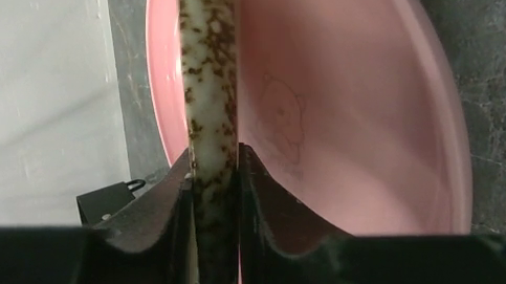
What's the sideways correction so the jaws line up with the pink dish at pixel (351, 119)?
A) left: 2.0 inches
B) right: 2.0 inches
B) right: 2.0 inches

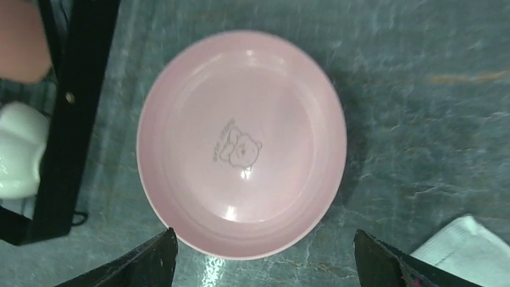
What's the sideways correction so the jaws line up with the orange mug at pixel (25, 58)?
A) right: 9.4 inches
B) left: 9.4 inches
B) left: 9.4 inches

